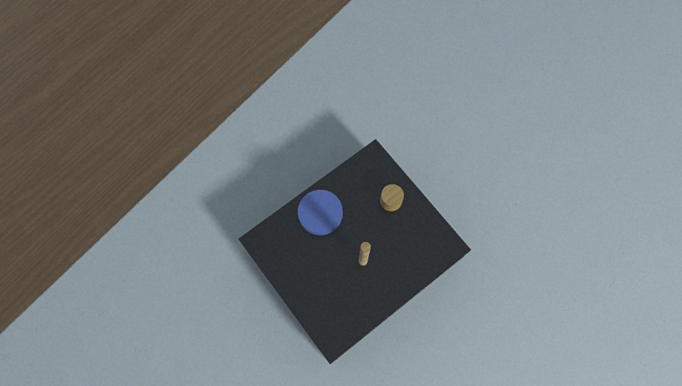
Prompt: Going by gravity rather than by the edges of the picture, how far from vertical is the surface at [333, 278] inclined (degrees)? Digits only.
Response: 90

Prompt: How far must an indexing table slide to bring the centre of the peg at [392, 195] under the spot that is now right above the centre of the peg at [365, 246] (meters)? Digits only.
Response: 0.062

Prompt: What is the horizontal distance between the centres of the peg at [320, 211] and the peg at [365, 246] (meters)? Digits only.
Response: 0.058

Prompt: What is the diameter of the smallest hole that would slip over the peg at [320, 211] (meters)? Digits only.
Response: 0.040

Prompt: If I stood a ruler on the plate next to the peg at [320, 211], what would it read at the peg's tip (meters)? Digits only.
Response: 0.009

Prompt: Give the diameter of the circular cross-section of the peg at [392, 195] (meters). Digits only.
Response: 0.020

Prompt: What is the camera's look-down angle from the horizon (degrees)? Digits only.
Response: 72

